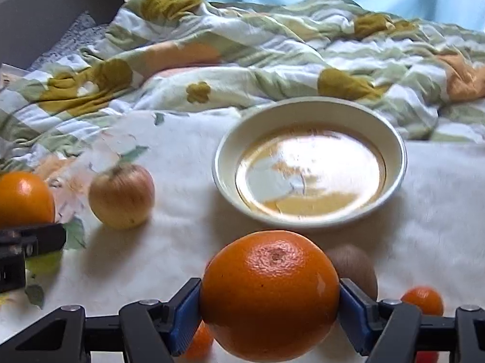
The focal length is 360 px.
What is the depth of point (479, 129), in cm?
69.5
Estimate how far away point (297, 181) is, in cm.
37.4
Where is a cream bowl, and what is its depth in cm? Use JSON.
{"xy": [359, 122], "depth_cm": 40.5}
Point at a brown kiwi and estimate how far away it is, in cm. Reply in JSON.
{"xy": [352, 263], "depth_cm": 26.1}
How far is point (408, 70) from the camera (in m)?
0.843
